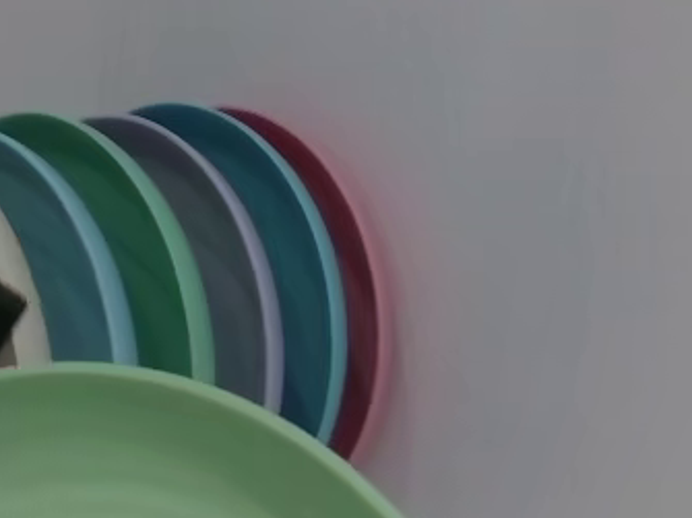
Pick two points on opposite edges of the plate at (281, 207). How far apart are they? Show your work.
Actual span ~ 13.8 cm
Edge pixels: (201, 107), (340, 396)
Span in pixels = sqrt((340 - 201)**2 + (396 - 107)**2) = 321 px
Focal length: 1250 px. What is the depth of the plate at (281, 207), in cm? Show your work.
Depth = focal length * actual span / span in pixels = 1250 * 13.8 / 321 = 53.7 cm
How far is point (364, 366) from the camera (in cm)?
52.8
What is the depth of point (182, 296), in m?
0.448
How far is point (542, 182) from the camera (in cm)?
49.1
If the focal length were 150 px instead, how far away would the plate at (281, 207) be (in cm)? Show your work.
Depth = focal length * actual span / span in pixels = 150 * 13.8 / 321 = 6.4 cm
